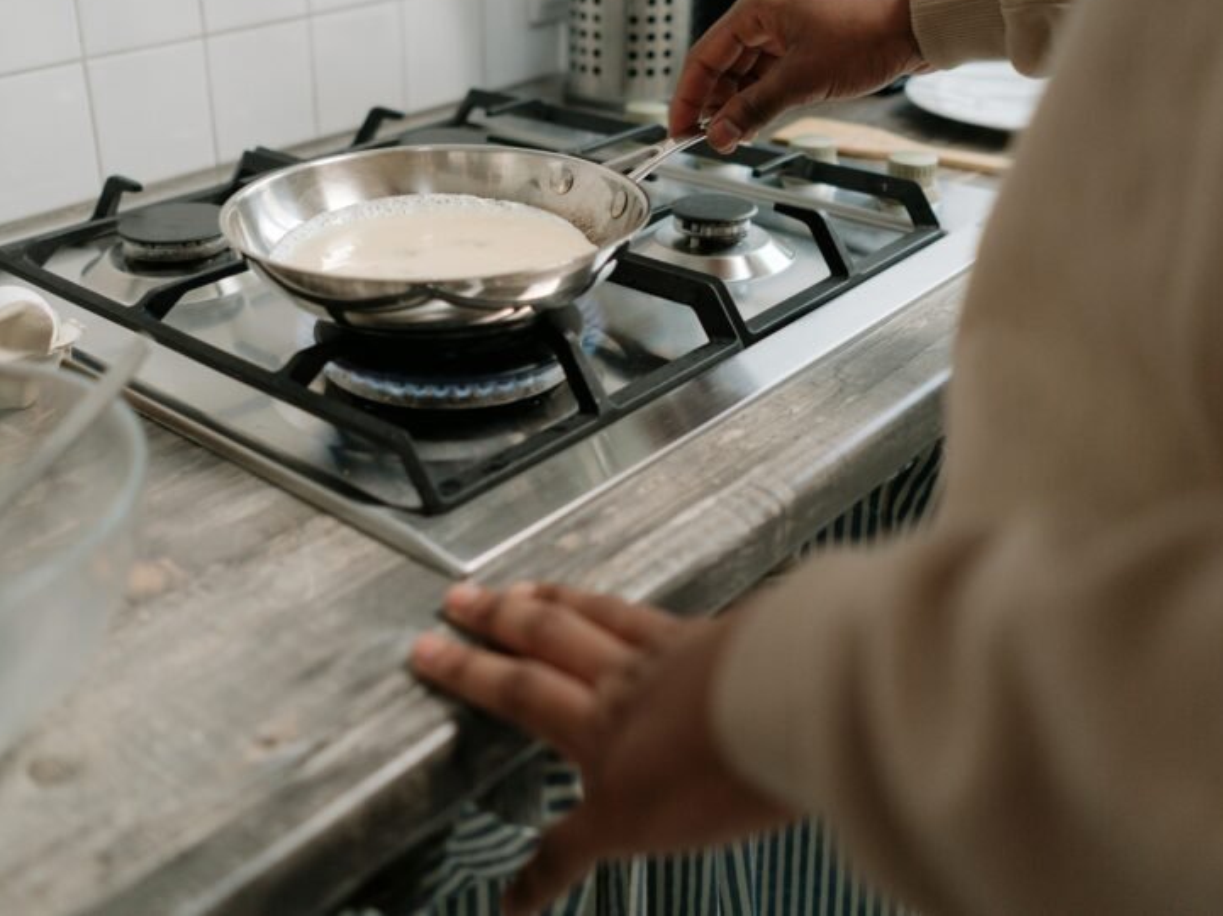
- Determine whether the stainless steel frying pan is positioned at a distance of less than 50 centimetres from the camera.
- No.
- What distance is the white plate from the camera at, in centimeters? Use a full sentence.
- The white plate lies at roughly 149.0 centimetres from the camera.
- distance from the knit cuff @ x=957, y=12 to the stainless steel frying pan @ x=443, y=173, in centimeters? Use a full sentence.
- The Euclidean distance from the knit cuff @ x=957, y=12 to the stainless steel frying pan @ x=443, y=173 measures 34.4 centimetres.
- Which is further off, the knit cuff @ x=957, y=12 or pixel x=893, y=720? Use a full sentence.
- Comparing the knit cuff @ x=957, y=12 with pixel x=893, y=720, the object at greater depth is the knit cuff @ x=957, y=12.
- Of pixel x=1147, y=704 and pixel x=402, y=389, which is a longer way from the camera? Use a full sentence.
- When pixel x=1147, y=704 and pixel x=402, y=389 are compared by camera distance, the farther is pixel x=402, y=389.
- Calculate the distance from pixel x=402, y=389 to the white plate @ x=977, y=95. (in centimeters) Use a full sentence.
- The actual distance between pixel x=402, y=389 and the white plate @ x=977, y=95 is close to 68.0 centimetres.
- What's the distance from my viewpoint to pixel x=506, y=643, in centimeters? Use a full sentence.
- As far as I can tell, pixel x=506, y=643 is 84.5 centimetres from the camera.
